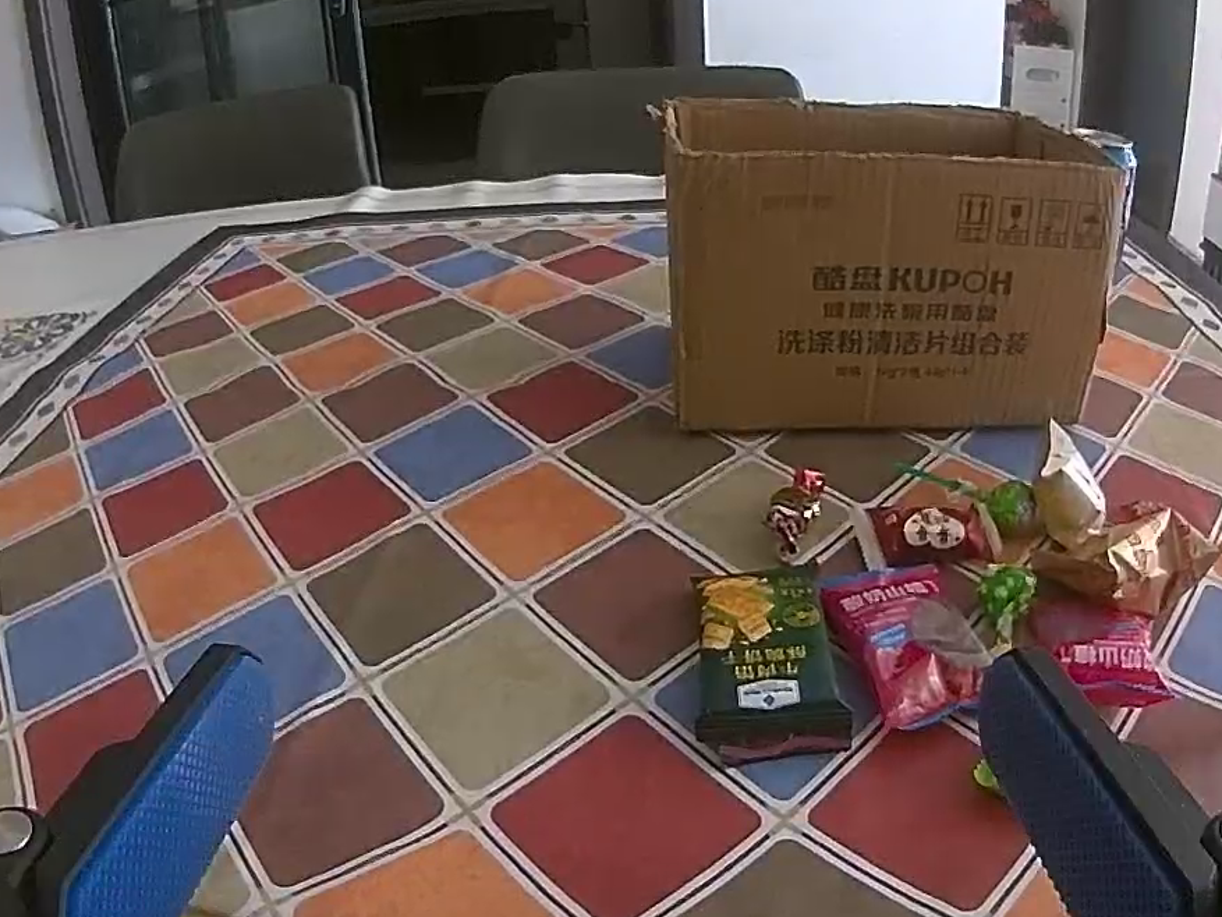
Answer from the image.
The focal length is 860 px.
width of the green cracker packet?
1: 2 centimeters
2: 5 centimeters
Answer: 2: 5 centimeters
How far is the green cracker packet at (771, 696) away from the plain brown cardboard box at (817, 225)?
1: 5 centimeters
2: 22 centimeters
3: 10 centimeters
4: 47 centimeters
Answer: 2: 22 centimeters
